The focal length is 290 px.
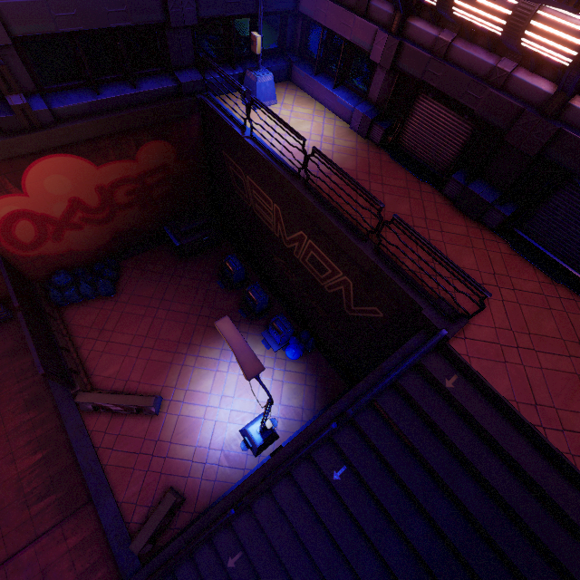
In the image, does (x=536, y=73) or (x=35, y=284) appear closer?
(x=536, y=73)

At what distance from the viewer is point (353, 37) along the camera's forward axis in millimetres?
9656

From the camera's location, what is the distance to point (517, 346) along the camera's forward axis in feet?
23.0

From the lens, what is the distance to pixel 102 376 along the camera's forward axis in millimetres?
10758

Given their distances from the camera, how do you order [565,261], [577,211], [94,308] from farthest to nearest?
[94,308], [565,261], [577,211]

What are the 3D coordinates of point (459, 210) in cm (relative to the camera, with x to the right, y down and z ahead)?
(554, -258, 945)

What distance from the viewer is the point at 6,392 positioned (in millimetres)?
10133

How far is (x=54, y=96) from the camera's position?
874 centimetres

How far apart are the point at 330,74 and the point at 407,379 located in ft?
38.8

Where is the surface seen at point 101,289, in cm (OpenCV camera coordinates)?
(-780, -2, 1202)

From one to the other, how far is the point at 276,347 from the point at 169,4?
38.3ft

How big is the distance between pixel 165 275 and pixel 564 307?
1432cm

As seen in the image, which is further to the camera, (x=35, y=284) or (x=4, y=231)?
(x=35, y=284)

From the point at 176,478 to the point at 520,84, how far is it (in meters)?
14.8

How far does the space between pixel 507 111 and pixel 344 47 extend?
21.7 feet

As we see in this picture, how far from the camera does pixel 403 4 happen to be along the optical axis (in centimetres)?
805

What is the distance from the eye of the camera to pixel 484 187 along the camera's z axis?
29.1 ft

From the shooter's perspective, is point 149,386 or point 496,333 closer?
point 496,333

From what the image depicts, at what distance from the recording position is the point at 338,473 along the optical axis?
279 inches

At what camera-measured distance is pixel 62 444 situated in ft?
31.3

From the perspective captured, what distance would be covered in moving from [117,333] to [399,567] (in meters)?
11.6

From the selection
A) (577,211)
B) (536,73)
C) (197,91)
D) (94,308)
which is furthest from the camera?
(94,308)

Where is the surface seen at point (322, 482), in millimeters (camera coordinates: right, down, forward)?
(804, 4814, 7250)
